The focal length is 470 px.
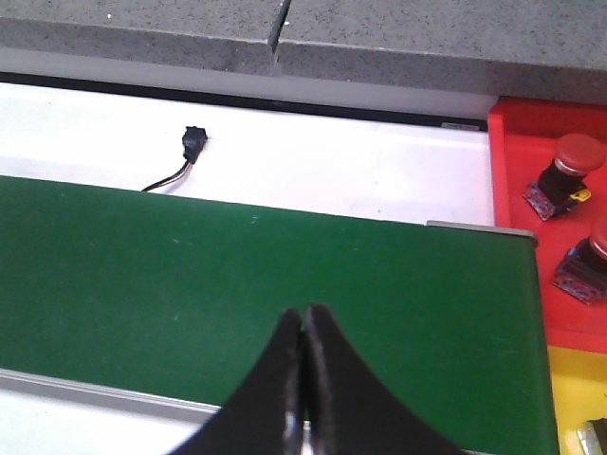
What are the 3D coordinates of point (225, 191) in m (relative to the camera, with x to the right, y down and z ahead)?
(-0.074, -0.025, 0.458)

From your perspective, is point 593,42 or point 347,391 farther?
point 593,42

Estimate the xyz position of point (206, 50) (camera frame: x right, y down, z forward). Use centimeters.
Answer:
(-9.1, -16.1, 45.4)

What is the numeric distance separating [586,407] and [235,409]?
35.6 cm

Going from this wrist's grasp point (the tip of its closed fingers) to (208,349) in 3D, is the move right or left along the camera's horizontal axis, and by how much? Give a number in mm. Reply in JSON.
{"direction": "left", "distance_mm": 62}

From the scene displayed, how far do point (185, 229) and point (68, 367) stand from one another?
117 mm

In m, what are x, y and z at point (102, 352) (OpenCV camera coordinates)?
(-0.126, 0.087, 0.301)

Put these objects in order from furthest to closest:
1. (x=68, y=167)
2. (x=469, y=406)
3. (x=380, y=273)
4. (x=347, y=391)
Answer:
(x=68, y=167) > (x=380, y=273) > (x=469, y=406) > (x=347, y=391)

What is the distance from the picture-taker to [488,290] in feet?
1.037

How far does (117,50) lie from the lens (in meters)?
0.478

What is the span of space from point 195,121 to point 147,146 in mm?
58

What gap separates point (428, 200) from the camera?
0.443 metres

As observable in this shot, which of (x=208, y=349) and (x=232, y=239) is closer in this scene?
(x=208, y=349)

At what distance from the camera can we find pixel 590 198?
43.3 centimetres

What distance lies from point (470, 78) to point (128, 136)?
350mm

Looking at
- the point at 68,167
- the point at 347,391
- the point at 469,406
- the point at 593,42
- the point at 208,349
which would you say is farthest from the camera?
the point at 68,167

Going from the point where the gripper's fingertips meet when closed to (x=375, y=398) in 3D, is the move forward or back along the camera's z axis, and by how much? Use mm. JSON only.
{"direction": "back", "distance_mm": 44}

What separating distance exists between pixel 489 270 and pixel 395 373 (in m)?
0.100

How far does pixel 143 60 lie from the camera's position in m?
0.481

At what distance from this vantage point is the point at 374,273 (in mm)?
326

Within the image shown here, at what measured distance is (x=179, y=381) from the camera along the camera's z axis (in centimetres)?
28.9

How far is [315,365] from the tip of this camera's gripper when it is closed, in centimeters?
3.1

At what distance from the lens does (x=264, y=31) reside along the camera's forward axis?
44.3cm

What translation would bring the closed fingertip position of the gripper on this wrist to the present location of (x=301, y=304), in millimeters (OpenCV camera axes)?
(-3, 27, 198)

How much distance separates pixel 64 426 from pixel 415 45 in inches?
16.48

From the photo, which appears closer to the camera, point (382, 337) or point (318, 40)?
point (382, 337)

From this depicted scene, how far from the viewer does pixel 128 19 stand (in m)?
0.461
